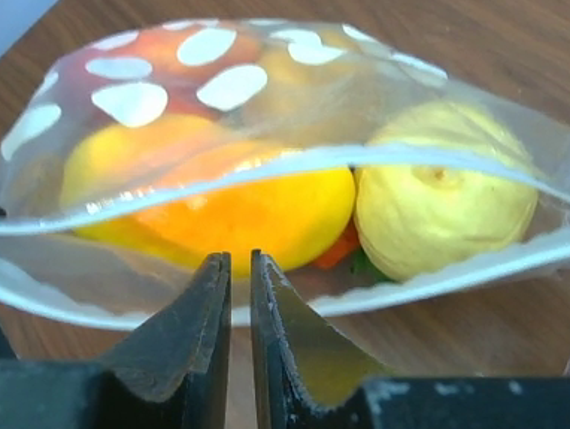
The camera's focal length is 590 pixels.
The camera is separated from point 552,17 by 0.380 meters.
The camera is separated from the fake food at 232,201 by 0.212 meters.
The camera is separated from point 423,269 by 0.229 meters.
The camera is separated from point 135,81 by 0.225 meters.
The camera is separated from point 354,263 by 0.253 meters.
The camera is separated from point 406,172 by 0.219 meters.
